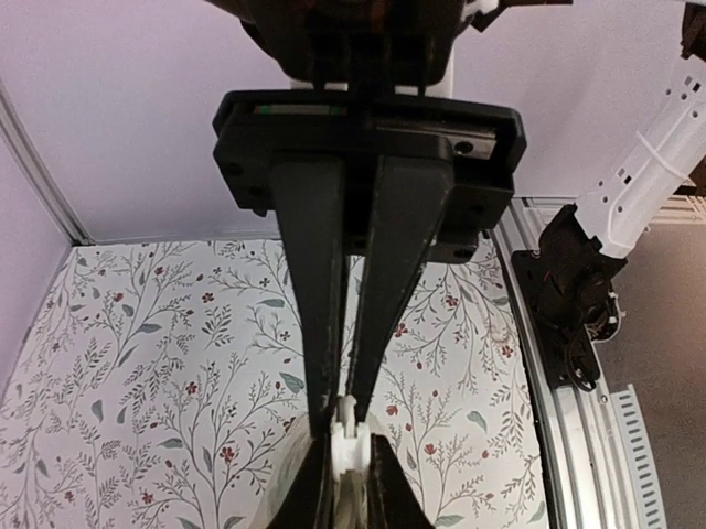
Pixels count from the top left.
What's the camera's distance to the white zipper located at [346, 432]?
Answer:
About 0.09 meters
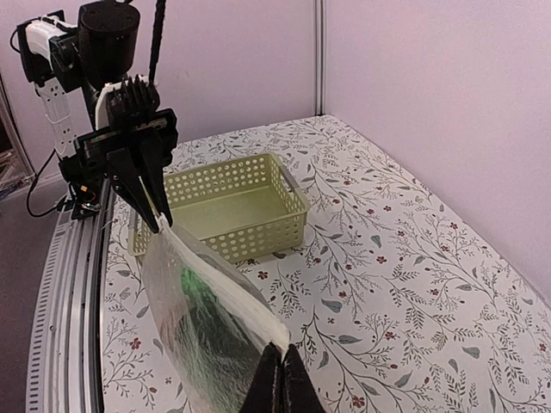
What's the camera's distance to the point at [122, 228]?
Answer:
About 0.56 meters
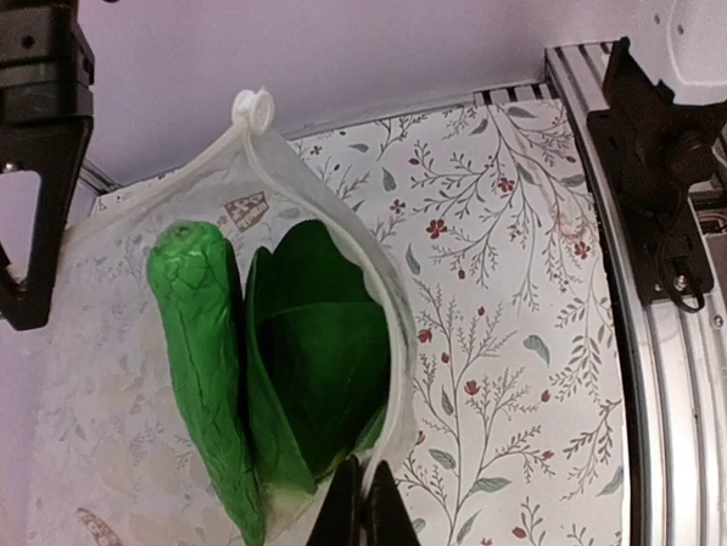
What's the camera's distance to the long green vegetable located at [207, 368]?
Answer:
About 0.13 meters
